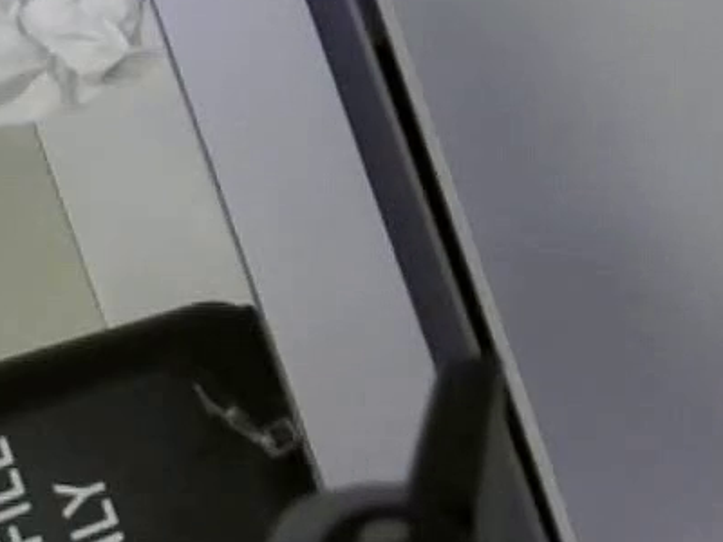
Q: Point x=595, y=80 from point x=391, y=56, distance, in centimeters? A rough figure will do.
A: 6
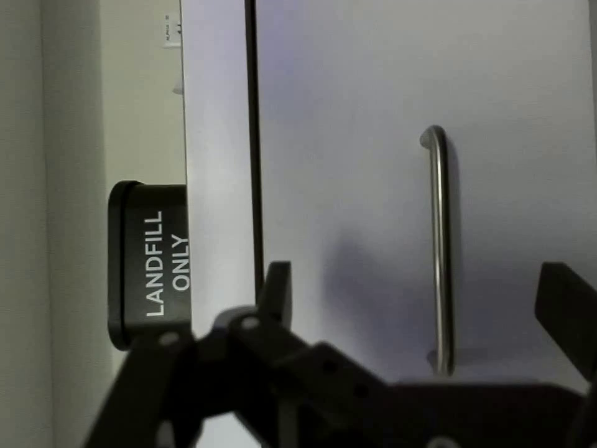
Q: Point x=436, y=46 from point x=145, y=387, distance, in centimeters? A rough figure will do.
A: 19
